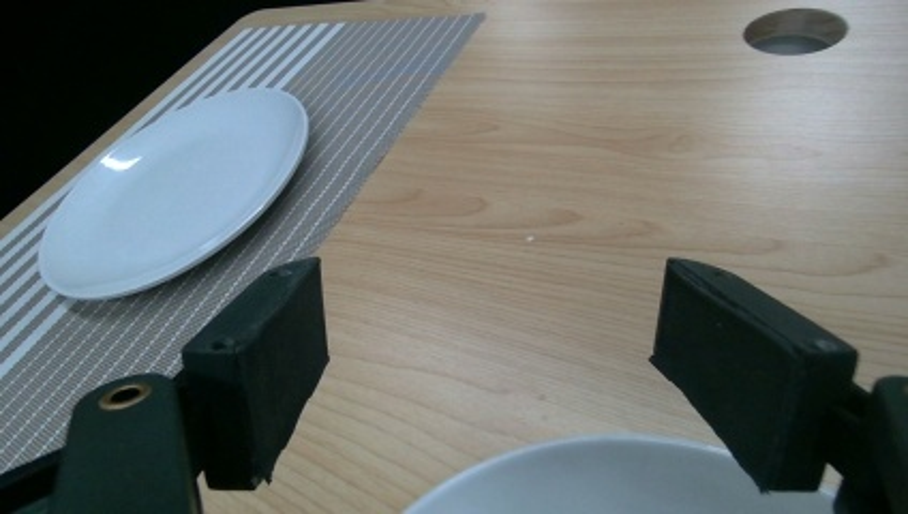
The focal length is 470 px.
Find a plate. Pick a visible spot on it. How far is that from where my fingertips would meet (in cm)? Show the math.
Where the fingertips would meet: pixel (490, 283), depth ~ 11.2 cm
Plate: pixel (161, 200), depth ~ 34.2 cm
Forward = object depth - fingertip depth = 34.2 - 11.2 = 23.0 cm
Right of the fingertips ~ -22.4 cm
Down from the fingertips ~ -4.8 cm
Total distance = sqrt(forward**2 + right**2 + down**2) = sqrt(23.0**2 + (-22.4)**2 + (-4.8)**2) = 32.5 cm
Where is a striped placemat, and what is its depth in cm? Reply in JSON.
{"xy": [360, 69], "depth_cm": 38.5}
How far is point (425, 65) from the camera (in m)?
0.360
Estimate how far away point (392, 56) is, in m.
0.383
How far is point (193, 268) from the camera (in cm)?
28.3
